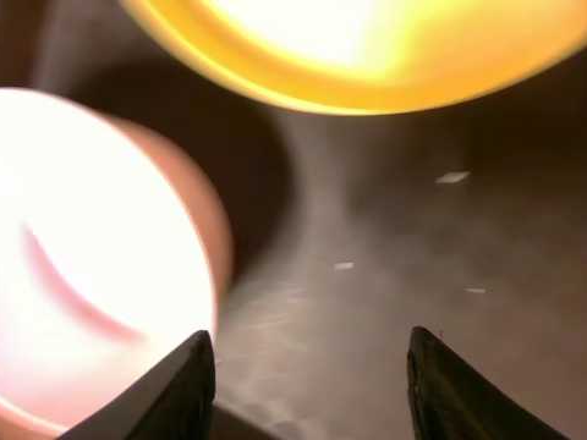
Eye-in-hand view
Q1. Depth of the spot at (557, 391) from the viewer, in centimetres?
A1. About 15.1 cm from the camera.

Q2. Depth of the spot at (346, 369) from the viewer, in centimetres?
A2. About 16.7 cm from the camera.

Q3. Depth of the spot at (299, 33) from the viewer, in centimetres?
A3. About 13.3 cm from the camera.

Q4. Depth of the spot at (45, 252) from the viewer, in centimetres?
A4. About 16.7 cm from the camera.

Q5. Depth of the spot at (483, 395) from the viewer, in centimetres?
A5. About 6.2 cm from the camera.

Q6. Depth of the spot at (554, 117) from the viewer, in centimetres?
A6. About 12.6 cm from the camera.

